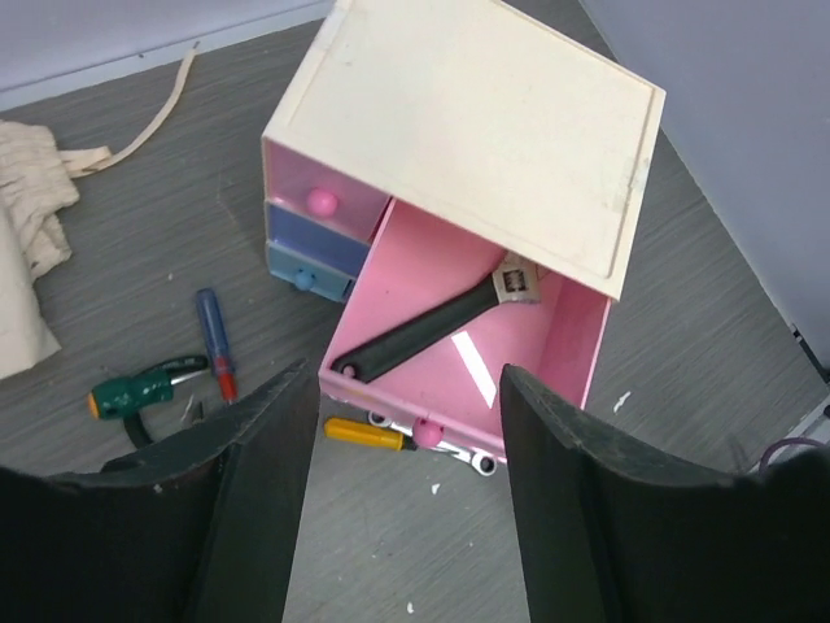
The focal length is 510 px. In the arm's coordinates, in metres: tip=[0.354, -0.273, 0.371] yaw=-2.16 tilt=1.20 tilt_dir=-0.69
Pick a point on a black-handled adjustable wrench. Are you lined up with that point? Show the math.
Black-handled adjustable wrench: at (428, 326)
Going straight down, the gripper lands at: (313, 439)
Gap right in the picture ≈ 0.058 m
Gap up in the picture ≈ 0.066 m
Picture right, in the arm's axes = (cos(yaw), sin(yaw)) = (cos(-2.16), sin(-2.16)) = (-0.556, -0.831)
Picture up, in the arm's axes = (-sin(yaw), cos(yaw)) = (0.831, -0.556)
Move = gap right * picture right + gap up * picture up = 0.058 * (-0.556, -0.831) + 0.066 * (0.831, -0.556) = (0.023, -0.085) m
Goal = tip + move = (0.354, -0.273) + (0.023, -0.085) = (0.377, -0.358) m
Length of the move = sqrt(0.023^2 + (-0.085)^2) = 0.088 m
Lined up (within 0.02 m)? 0.088 >= 0.02, so no
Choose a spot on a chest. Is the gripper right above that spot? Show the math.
Chest: at (480, 117)
Going straight down, the gripper lands at: (313, 439)
Gap right in the picture ≈ 0.069 m
Gap up in the picture ≈ 0.182 m
Picture right, in the arm's axes = (cos(yaw), sin(yaw)) = (cos(-2.16), sin(-2.16)) = (-0.556, -0.831)
Picture up, in the arm's axes = (-sin(yaw), cos(yaw)) = (0.831, -0.556)
Move = gap right * picture right + gap up * picture up = 0.069 * (-0.556, -0.831) + 0.182 * (0.831, -0.556) = (0.113, -0.159) m
Goal = tip + move = (0.354, -0.273) + (0.113, -0.159) = (0.467, -0.432) m
Length of the move = sqrt(0.113^2 + (-0.159)^2) = 0.195 m
Lined up (within 0.02 m)? 0.195 >= 0.02, so no
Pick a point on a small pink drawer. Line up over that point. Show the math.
Small pink drawer: at (320, 203)
Going straight down, the gripper lands at: (313, 439)
Gap right in the picture ≈ -0.021 m
Gap up in the picture ≈ 0.129 m
Picture right, in the arm's axes = (cos(yaw), sin(yaw)) = (cos(-2.16), sin(-2.16)) = (-0.556, -0.831)
Picture up, in the arm's axes = (-sin(yaw), cos(yaw)) = (0.831, -0.556)
Move = gap right * picture right + gap up * picture up = -0.021 * (-0.556, -0.831) + 0.129 * (0.831, -0.556) = (0.119, -0.054) m
Goal = tip + move = (0.354, -0.273) + (0.119, -0.054) = (0.473, -0.327) m
Length of the move = sqrt(0.119^2 + (-0.054)^2) = 0.131 m
Lined up before the move (within 0.02 m)? 0.131 >= 0.02, so no
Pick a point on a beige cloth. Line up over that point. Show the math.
Beige cloth: at (25, 247)
Going straight down, the gripper lands at: (313, 439)
Gap right in the picture ≈ -0.256 m
Gap up in the picture ≈ 0.149 m
Picture right, in the arm's axes = (cos(yaw), sin(yaw)) = (cos(-2.16), sin(-2.16)) = (-0.556, -0.831)
Picture up, in the arm's axes = (-sin(yaw), cos(yaw)) = (0.831, -0.556)
Move = gap right * picture right + gap up * picture up = -0.256 * (-0.556, -0.831) + 0.149 * (0.831, -0.556) = (0.266, 0.130) m
Goal = tip + move = (0.354, -0.273) + (0.266, 0.130) = (0.620, -0.143) m
Length of the move = sqrt(0.266^2 + 0.130^2) = 0.296 m
Lined up before the move (within 0.02 m)? 0.296 >= 0.02, so no
